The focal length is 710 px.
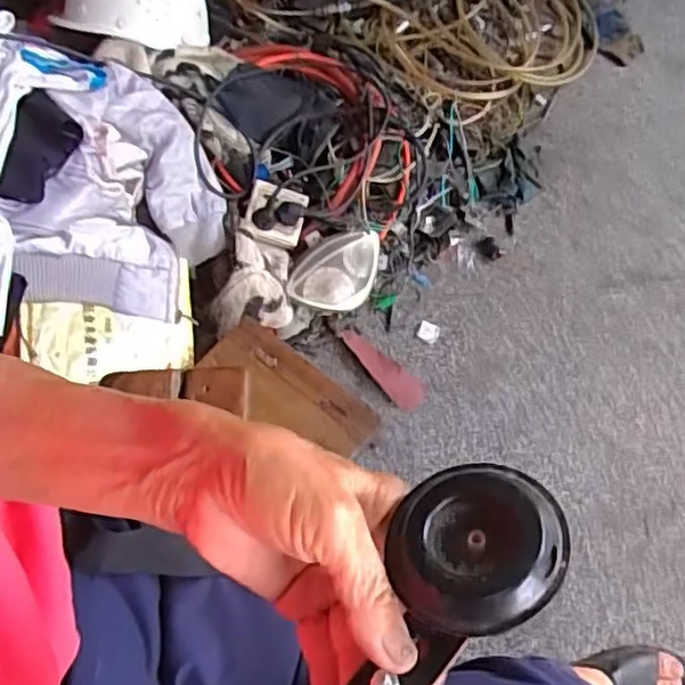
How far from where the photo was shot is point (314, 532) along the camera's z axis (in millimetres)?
259

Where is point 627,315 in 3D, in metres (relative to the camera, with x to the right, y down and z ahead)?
(0.464, -0.045, 1.136)

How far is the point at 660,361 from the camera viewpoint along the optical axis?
3.596ft

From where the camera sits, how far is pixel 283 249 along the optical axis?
43.99 inches

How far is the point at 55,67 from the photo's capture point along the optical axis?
107.1cm

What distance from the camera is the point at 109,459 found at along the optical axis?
311 mm

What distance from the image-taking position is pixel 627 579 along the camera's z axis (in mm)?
955

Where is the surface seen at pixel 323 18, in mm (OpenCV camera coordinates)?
(-35, -617, 1390)

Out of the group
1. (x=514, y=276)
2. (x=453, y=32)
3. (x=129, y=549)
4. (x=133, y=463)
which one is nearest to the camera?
(x=133, y=463)

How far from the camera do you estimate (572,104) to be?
1.328 metres

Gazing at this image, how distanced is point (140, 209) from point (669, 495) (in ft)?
2.913

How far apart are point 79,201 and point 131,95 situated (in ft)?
0.689

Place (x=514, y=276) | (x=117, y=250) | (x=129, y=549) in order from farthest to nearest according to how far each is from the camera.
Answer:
(x=514, y=276) > (x=117, y=250) > (x=129, y=549)

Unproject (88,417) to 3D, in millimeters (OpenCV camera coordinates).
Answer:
(-112, 34, 322)

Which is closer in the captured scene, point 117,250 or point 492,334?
point 117,250

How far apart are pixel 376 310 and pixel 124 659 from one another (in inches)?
30.97

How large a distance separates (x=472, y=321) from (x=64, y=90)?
2.236 feet

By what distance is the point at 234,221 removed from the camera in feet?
3.629

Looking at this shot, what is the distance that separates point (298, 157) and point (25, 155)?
1.393ft

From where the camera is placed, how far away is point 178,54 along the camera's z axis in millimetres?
1188

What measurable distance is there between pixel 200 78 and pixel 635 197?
2.522 feet

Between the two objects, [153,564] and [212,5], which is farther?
[212,5]

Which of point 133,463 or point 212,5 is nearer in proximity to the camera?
point 133,463
